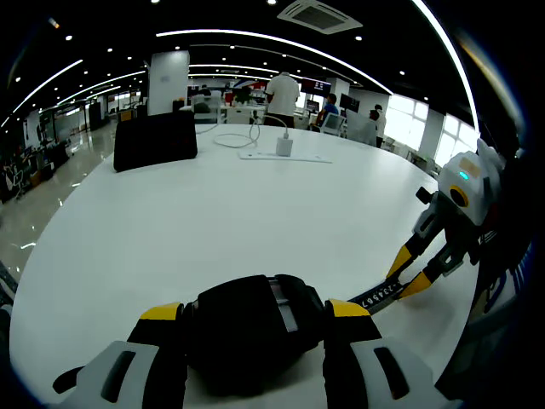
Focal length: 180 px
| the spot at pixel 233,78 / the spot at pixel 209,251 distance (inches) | 270.9 |
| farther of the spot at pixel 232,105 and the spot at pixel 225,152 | spot at pixel 232,105 |
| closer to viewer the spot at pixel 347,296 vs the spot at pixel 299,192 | spot at pixel 347,296 |
